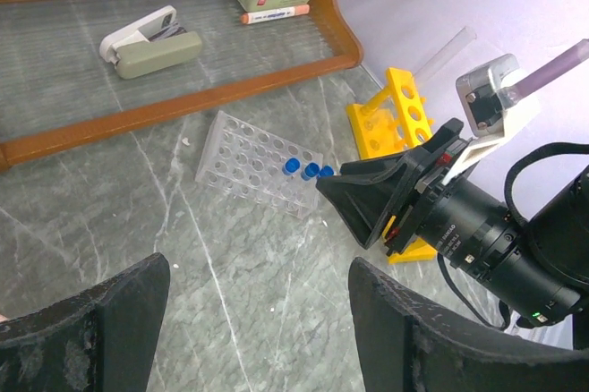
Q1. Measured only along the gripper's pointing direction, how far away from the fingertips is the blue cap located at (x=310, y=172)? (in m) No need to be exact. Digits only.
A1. 0.19

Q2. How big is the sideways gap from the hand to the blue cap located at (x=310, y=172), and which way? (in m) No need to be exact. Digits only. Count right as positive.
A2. 0.04

